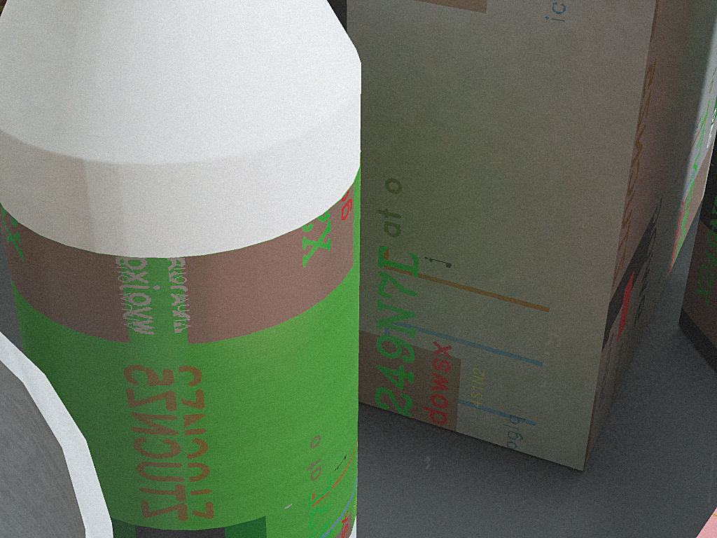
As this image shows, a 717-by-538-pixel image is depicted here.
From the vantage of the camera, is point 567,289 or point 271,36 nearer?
point 271,36

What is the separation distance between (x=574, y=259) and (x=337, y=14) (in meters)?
0.17

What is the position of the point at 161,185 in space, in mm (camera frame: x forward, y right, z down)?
(174, -28, -12)

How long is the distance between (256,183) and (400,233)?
0.302 feet

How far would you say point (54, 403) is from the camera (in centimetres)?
15.7

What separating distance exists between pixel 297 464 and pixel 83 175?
69 millimetres

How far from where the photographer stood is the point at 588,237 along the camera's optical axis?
24.7 cm

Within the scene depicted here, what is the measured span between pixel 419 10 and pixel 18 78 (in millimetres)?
88

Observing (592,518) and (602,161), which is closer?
(602,161)

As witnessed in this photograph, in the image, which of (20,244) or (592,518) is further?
(592,518)

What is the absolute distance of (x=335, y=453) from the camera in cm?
22.5

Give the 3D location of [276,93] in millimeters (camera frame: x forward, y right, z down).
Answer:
(177, -12, -25)

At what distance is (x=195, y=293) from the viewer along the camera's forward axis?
0.608ft

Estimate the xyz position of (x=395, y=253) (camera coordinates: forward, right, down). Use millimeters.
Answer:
(271, 8, -3)

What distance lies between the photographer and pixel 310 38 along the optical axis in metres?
0.18

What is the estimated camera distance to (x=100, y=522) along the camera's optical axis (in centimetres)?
14.0

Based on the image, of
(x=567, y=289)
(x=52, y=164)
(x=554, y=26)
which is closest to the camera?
(x=52, y=164)

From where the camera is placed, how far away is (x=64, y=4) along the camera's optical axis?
172 millimetres

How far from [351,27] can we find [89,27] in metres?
0.08

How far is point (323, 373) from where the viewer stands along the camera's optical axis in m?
0.21

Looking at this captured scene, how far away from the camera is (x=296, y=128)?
0.18 m

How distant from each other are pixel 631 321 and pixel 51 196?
16.2 cm

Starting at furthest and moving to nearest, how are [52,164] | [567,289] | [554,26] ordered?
[567,289]
[554,26]
[52,164]
